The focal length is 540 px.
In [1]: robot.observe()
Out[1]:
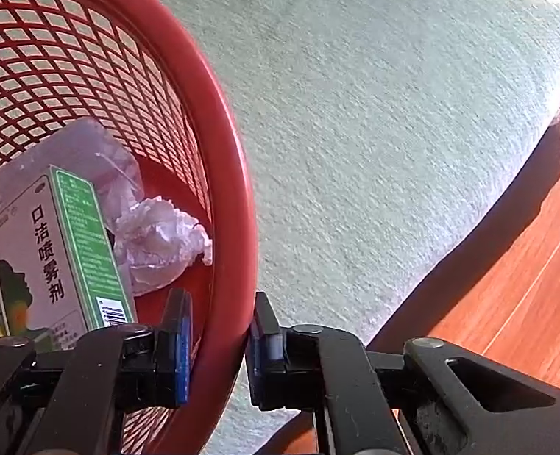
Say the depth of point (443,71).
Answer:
approximately 357mm
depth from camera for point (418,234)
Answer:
approximately 351mm
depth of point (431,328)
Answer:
approximately 734mm
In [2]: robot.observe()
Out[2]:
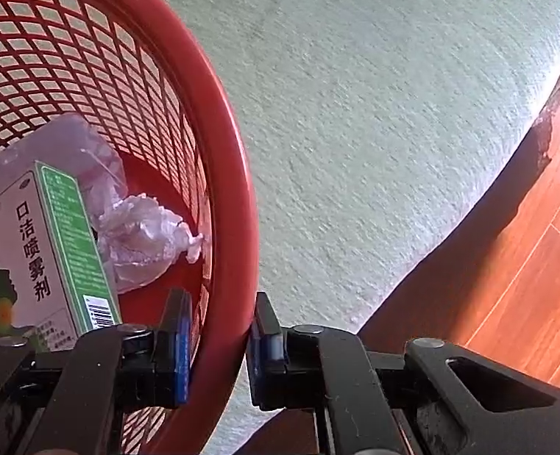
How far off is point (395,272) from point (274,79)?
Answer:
approximately 146mm
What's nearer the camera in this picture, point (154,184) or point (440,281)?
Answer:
point (154,184)
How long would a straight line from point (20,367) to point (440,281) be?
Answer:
approximately 725mm
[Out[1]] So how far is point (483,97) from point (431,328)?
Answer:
approximately 440mm
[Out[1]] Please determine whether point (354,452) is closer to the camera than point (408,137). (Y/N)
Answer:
Y
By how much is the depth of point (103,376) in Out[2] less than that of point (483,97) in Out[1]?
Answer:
283mm
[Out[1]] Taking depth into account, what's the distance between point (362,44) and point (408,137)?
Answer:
approximately 69mm
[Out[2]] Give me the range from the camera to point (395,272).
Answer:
approximately 359mm
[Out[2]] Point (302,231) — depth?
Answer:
approximately 341mm
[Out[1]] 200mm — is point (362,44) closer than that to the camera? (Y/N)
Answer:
N
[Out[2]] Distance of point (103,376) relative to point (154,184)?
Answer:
approximately 209mm
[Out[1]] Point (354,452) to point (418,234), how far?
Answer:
approximately 299mm
